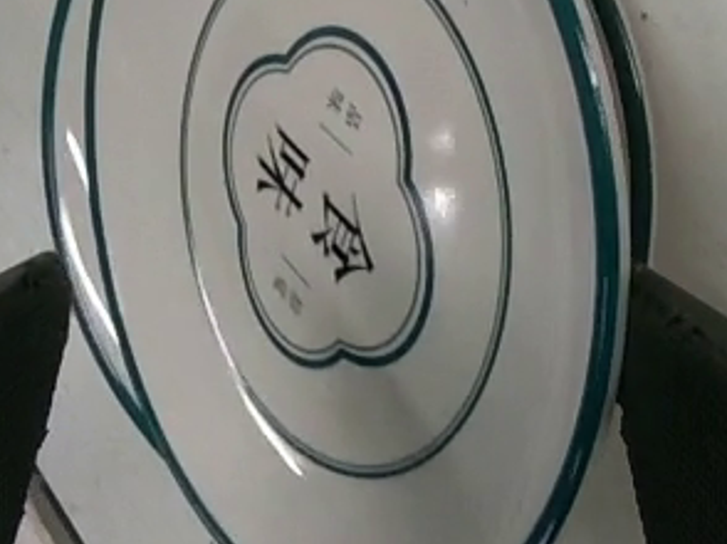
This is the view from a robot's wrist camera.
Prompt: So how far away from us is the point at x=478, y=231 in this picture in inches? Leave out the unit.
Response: 7.5

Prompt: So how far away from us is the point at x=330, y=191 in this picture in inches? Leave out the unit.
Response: 8.6

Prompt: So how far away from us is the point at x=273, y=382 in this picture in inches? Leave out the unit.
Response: 9.6

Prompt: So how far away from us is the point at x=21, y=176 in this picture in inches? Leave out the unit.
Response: 12.5

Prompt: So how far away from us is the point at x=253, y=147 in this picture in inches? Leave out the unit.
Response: 9.1

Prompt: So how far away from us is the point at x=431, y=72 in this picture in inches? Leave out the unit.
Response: 7.5

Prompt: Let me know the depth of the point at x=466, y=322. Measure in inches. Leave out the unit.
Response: 7.7

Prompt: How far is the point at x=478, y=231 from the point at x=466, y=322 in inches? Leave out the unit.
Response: 0.7

